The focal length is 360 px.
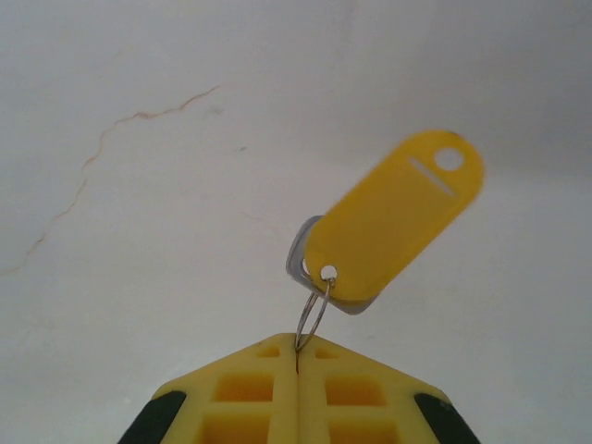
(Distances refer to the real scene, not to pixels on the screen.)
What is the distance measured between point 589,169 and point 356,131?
0.327 ft

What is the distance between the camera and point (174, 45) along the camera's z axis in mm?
188

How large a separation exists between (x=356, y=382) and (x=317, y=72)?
0.477ft

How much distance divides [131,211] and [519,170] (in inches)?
7.56

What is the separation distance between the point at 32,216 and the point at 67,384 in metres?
0.100

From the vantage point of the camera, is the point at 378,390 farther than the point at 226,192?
No

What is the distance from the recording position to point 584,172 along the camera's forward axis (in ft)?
0.501

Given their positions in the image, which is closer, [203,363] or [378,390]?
[378,390]

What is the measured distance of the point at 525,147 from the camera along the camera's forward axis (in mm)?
157

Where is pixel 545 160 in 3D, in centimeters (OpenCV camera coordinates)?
(10.9, -2.7, 15.6)

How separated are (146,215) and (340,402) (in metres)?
0.158

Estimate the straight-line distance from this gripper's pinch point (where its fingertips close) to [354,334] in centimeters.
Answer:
8.9

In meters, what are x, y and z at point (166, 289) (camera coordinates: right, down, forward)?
(-0.068, 0.036, 0.195)

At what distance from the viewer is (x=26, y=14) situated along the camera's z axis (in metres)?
0.205

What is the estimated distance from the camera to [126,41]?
0.193 meters

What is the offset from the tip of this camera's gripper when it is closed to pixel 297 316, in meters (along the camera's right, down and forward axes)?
(0.000, 0.014, 0.087)

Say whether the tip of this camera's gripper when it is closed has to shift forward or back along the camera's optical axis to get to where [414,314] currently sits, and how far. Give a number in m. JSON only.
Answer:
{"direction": "forward", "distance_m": 0.076}

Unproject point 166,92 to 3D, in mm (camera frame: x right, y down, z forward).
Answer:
(-67, -68, 190)

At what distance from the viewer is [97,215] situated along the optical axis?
7.95 inches

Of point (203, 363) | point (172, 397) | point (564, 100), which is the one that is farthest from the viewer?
point (203, 363)

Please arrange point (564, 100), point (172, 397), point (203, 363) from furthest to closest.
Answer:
point (203, 363)
point (564, 100)
point (172, 397)

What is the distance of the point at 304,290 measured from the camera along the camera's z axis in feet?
0.590

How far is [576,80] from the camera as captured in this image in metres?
0.152

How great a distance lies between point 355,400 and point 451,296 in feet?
0.365

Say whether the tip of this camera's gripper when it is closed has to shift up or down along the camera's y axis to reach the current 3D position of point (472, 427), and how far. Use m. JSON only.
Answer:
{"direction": "down", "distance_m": 0.062}

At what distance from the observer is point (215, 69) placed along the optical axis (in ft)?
0.604

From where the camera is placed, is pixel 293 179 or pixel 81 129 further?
pixel 81 129
